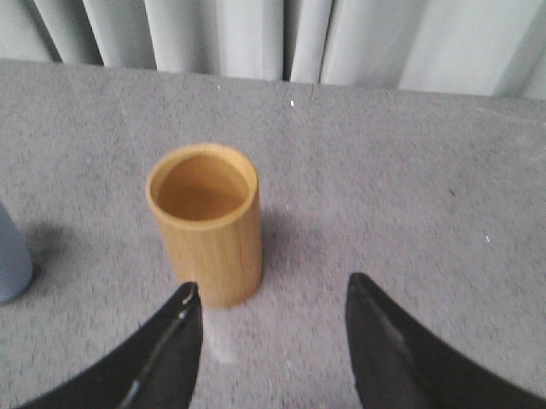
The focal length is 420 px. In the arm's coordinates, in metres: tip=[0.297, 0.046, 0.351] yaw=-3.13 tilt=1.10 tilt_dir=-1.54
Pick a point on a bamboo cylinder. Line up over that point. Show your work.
Bamboo cylinder: at (203, 187)
Going straight down, the gripper lands: below the image
Gap right in the image ≈ -0.065 m
Gap up in the image ≈ 0.183 m
Image right, in the arm's axes = (cos(yaw), sin(yaw)) = (cos(-3.13), sin(-3.13)) = (-1.000, -0.012)
Image up, in the arm's axes = (-sin(yaw), cos(yaw)) = (0.012, -1.000)
Move = gap right × image right + gap up × image up = -0.065 × (-1.000, -0.012) + 0.183 × (0.012, -1.000) = (0.067, -0.182) m
Target = tip + move = (0.297, 0.046) + (0.067, -0.182) = (0.364, -0.136) m
Distance to move = √(0.067² + (-0.182)²) = 0.194 m
Already lined up (within 0.02 m)? 0.194 ≥ 0.02, so no
